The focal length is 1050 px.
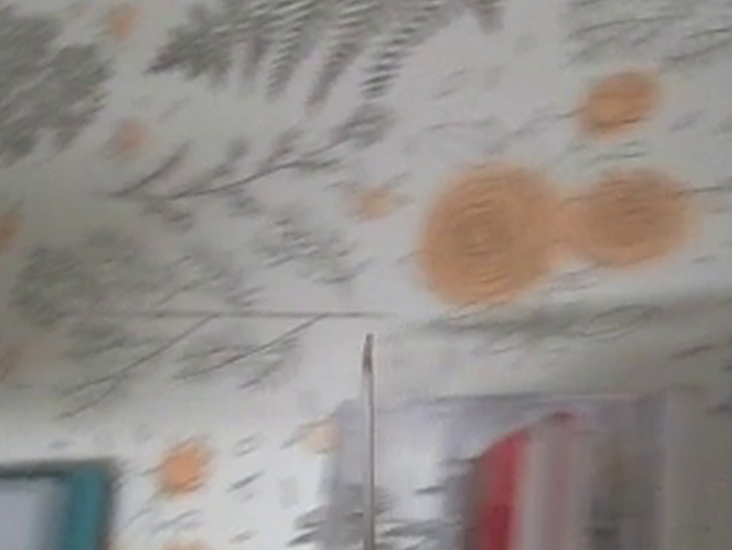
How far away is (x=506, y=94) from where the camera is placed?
1.083 ft

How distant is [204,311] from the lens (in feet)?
1.146

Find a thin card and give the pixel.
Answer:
[367,444]

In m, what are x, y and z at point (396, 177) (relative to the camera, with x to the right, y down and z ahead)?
(0.010, -0.031, 0.336)

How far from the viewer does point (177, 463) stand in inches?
13.05

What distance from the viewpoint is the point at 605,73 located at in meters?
0.318

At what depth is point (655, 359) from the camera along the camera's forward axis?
0.919 feet

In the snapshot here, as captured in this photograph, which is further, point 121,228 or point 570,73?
point 121,228

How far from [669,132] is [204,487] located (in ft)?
0.578

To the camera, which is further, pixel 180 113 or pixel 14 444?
pixel 180 113

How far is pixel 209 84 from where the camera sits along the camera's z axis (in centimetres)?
38.6

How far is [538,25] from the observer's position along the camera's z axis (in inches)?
13.18

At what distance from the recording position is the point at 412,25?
356mm

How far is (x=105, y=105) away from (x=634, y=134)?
208 millimetres

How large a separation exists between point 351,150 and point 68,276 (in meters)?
0.117

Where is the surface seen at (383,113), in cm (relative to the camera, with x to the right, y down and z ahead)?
(0.6, -5.4, 34.8)

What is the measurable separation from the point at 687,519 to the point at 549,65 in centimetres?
17.4

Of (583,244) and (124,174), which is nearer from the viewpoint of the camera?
(583,244)
